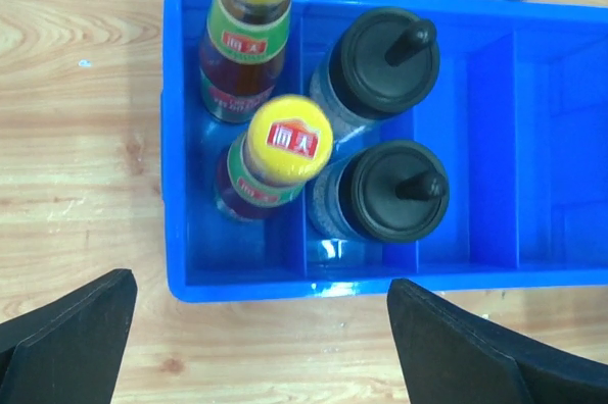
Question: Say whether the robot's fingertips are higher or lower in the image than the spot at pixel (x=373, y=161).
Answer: Lower.

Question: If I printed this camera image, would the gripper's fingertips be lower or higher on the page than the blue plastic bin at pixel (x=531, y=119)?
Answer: Lower.

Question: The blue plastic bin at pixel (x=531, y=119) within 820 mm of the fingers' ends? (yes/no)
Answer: Yes.

